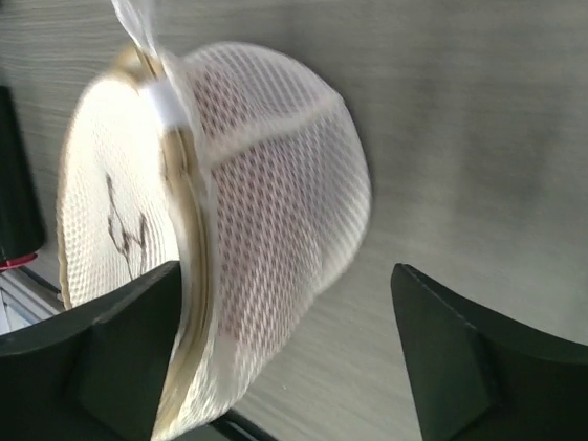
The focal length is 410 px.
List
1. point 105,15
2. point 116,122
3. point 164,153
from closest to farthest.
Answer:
point 164,153
point 116,122
point 105,15

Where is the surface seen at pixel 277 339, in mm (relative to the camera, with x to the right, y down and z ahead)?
(-7, 49, 169)

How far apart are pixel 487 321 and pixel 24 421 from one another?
0.290 feet

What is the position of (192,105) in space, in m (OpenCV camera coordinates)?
(-0.035, -0.039, 0.140)

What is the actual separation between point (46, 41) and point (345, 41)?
313 millimetres

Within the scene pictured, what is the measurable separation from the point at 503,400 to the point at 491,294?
139 mm

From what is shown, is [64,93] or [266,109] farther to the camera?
[64,93]

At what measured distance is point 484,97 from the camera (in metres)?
0.17

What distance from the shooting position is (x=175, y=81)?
138 mm

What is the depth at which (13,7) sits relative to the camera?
39.3 centimetres

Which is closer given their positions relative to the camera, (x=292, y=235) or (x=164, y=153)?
(x=164, y=153)

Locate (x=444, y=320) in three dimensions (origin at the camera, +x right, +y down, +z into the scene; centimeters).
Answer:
(3.5, 2.3, 9.5)

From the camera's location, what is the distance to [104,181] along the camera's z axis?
0.18m

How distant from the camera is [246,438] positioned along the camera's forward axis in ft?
1.20

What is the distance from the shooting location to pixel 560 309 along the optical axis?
7.02 inches

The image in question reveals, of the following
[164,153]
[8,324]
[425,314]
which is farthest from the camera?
[8,324]

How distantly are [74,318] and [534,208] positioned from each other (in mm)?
175

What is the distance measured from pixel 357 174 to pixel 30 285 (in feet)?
1.86

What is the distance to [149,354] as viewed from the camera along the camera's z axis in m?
0.11

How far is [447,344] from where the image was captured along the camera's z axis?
94mm

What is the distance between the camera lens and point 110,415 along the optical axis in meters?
0.09

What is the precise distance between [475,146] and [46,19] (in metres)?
0.38

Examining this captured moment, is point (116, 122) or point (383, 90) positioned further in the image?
point (383, 90)
